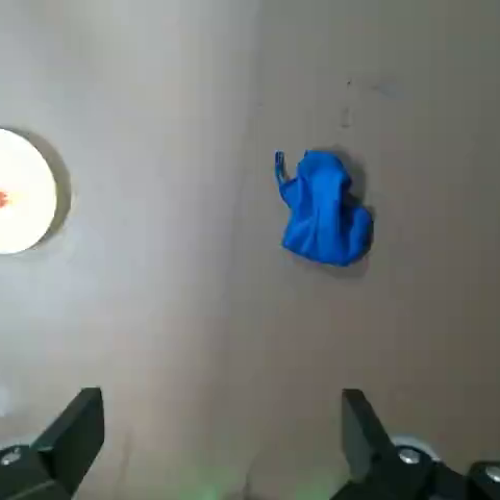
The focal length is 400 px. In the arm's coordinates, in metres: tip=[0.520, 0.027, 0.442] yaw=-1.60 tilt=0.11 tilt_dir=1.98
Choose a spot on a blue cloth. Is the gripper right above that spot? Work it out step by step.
Blue cloth: pixel (330, 228)
Where the gripper would land: (272, 240)
Error right in the picture ~ 0.078 m
Error up in the picture ~ 0.021 m
Picture right, in the arm's axes = (cos(yaw), sin(yaw)) = (cos(-1.60), sin(-1.60)) = (-0.029, -1.000)
Picture up, in the arm's axes = (-sin(yaw), cos(yaw)) = (1.000, -0.029)
Move = error right * picture right + error up * picture up = 0.078 * (-0.029, -1.000) + 0.021 * (1.000, -0.029) = (0.019, -0.079) m
Target = tip + move = (0.520, 0.027) + (0.019, -0.079) = (0.539, -0.052) m
Length of the move = sqrt(0.019**2 + (-0.079)**2) = 0.081 m
Lined up (within 0.02 m)? 0.081 >= 0.02, so no
